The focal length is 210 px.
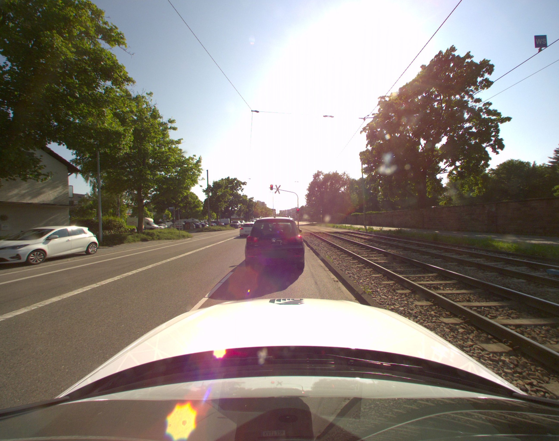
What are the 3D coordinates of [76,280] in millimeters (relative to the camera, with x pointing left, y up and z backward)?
(5433, -1602, -5494)

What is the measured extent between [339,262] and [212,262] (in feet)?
15.1

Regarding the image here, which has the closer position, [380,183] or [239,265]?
[239,265]

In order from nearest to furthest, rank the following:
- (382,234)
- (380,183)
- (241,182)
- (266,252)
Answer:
(266,252) < (382,234) < (380,183) < (241,182)

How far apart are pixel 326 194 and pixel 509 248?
61209mm

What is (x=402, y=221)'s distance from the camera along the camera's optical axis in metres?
25.1

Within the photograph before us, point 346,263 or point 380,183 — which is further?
point 380,183

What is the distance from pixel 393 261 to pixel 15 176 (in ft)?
55.2

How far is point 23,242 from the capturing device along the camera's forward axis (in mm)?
8523

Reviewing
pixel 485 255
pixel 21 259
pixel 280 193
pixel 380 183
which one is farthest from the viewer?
pixel 280 193

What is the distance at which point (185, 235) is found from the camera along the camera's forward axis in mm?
21655

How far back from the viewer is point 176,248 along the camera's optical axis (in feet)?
39.4

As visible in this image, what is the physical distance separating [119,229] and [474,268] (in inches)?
1048

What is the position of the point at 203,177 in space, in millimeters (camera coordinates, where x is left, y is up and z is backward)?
(9270, 4767, -24227)

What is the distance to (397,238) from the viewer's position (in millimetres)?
13849

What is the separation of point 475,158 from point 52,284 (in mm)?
28462

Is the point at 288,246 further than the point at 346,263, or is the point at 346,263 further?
the point at 346,263

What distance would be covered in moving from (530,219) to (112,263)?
2117cm

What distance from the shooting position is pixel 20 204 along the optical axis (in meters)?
15.4

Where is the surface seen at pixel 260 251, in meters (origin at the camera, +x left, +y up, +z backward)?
(0.65, -0.90, -5.94)

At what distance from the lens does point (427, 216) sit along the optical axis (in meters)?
20.7

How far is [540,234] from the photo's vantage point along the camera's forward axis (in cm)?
1151

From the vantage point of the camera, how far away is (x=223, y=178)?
49.2 meters
